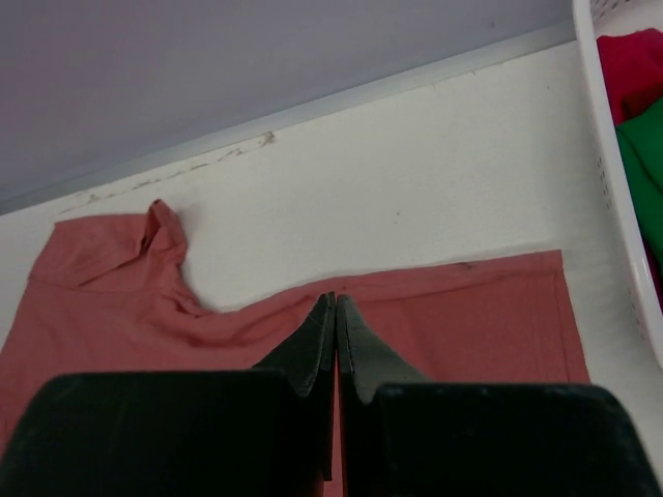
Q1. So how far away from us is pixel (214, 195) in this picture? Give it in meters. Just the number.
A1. 0.429

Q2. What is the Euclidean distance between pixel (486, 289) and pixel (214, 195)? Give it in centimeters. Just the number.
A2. 28.5

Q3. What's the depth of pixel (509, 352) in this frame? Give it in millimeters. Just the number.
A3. 330

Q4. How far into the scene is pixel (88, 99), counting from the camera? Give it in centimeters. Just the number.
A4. 36.7

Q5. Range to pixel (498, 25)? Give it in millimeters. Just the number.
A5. 360

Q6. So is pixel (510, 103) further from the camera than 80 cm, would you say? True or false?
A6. false

